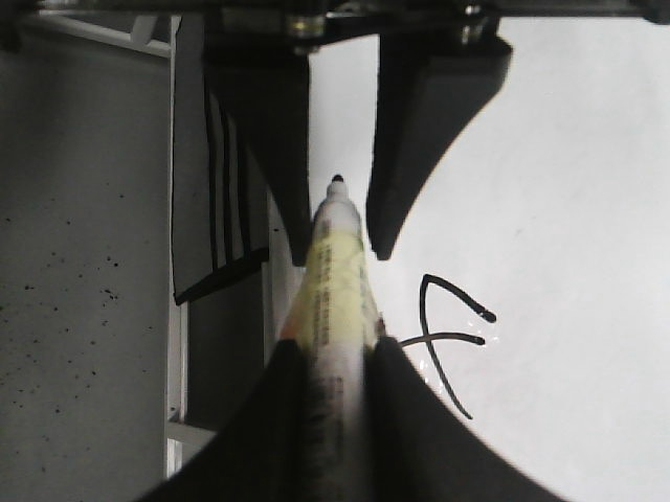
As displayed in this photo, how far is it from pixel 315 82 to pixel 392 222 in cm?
19.4

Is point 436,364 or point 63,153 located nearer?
point 436,364

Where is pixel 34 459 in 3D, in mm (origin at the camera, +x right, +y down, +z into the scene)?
(-530, 382, 897)

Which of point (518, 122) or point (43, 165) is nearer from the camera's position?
point (518, 122)

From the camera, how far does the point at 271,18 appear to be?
10.4 cm

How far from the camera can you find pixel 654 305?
0.234 meters

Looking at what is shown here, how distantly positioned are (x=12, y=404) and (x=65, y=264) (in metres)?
0.264

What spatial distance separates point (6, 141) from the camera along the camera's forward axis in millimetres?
1005

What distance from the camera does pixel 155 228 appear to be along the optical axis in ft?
3.639

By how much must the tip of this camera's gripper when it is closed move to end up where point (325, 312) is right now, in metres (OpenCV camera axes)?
(-0.004, -0.015, 0.001)

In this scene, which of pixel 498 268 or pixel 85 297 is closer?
pixel 498 268

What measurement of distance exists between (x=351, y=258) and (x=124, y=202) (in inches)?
41.81

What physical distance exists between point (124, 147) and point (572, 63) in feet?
3.402

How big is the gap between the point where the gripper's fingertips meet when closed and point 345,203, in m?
0.058

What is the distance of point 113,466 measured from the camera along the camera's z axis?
0.959 m

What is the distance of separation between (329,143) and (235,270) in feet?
0.706

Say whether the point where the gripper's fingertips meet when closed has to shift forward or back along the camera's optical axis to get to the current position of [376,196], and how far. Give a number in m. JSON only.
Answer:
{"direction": "forward", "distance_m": 0.036}

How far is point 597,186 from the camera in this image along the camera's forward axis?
252 mm

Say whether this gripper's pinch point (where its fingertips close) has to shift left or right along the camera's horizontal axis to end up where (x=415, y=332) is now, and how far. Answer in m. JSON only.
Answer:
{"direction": "right", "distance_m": 0.039}

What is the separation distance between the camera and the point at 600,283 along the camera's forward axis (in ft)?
0.800

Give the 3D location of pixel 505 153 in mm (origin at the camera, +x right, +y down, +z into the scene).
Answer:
(87, -46, 271)

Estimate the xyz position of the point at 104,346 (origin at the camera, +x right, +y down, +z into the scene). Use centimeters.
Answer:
(-45.5, 20.7, 100.0)

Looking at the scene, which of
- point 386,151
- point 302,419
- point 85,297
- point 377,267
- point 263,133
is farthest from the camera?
point 85,297

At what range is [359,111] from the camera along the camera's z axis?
0.307 m

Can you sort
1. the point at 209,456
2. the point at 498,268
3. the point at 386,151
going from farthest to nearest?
1. the point at 498,268
2. the point at 386,151
3. the point at 209,456

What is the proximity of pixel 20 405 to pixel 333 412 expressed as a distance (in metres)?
1.016

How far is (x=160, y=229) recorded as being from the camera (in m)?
1.114
